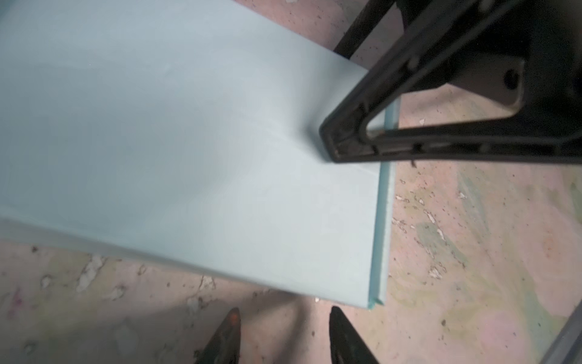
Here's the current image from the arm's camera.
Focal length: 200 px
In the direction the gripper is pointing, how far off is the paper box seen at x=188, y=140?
2.0 cm
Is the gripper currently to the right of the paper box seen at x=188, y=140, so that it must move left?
Yes
